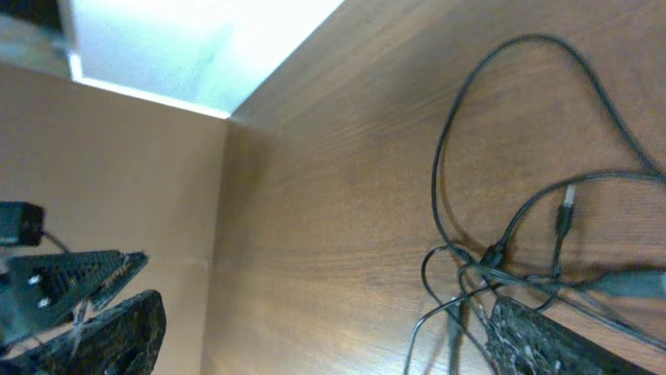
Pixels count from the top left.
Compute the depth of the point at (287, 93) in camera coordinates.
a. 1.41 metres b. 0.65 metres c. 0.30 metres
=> b. 0.65 metres
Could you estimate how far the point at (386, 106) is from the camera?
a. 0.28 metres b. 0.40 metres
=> b. 0.40 metres
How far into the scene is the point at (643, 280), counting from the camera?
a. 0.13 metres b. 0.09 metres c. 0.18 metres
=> c. 0.18 metres
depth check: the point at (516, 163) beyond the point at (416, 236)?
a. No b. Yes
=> a. No
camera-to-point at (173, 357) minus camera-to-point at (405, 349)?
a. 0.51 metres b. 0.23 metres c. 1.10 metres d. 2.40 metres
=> a. 0.51 metres
